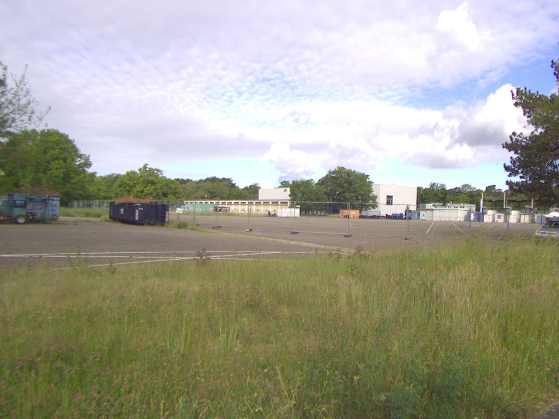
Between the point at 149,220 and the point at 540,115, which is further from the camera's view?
the point at 149,220

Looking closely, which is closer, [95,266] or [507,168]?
[95,266]

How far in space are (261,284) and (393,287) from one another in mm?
2054

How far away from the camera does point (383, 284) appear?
244 inches

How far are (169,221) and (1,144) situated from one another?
42.7 ft

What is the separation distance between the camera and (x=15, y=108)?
25.9 meters

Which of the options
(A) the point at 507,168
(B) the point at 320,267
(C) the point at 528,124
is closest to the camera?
(B) the point at 320,267

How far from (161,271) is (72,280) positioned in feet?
5.05

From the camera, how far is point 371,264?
772 cm

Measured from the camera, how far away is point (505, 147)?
1127 inches

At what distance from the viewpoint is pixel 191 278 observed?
21.5 feet

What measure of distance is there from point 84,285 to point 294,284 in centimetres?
278

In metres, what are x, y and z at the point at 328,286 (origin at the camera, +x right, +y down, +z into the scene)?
(0.77, 1.14, 6.60)

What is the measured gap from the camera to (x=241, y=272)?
638 cm

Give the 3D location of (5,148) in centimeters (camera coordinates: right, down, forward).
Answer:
(-1397, -299, 2353)

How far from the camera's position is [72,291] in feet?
16.9

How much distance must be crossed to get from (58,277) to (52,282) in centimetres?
11

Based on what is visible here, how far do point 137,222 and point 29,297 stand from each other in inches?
1073

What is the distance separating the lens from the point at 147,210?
104ft

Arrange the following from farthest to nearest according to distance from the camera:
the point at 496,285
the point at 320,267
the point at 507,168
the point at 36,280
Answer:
the point at 507,168, the point at 320,267, the point at 36,280, the point at 496,285

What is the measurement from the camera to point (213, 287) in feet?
19.4

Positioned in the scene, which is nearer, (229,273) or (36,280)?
(36,280)

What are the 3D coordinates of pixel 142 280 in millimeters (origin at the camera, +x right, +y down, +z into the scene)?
(-1874, 943, 6117)
